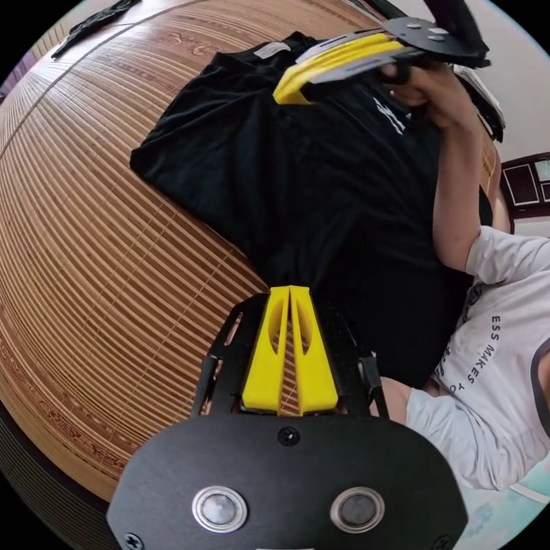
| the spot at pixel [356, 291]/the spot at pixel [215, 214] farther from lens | the spot at pixel [356, 291] |
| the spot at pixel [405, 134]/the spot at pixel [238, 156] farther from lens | the spot at pixel [405, 134] |
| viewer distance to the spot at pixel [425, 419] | 22 centimeters |
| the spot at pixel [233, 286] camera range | 26 centimeters |
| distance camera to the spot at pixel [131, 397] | 22 centimeters |
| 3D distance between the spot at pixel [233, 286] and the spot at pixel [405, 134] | 52 centimeters |
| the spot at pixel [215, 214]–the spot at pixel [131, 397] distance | 30 centimeters |
